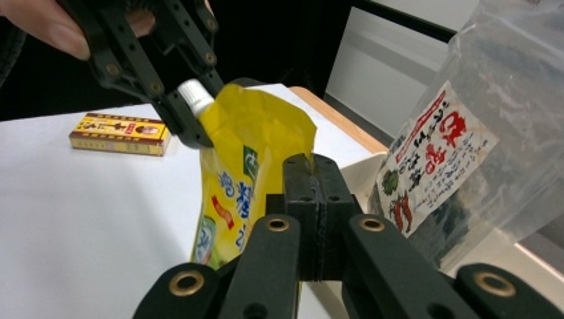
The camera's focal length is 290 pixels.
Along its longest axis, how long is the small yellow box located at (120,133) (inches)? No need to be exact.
About 5 inches

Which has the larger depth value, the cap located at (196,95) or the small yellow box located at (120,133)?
The small yellow box

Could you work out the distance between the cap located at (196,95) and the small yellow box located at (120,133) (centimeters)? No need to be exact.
About 29 centimeters

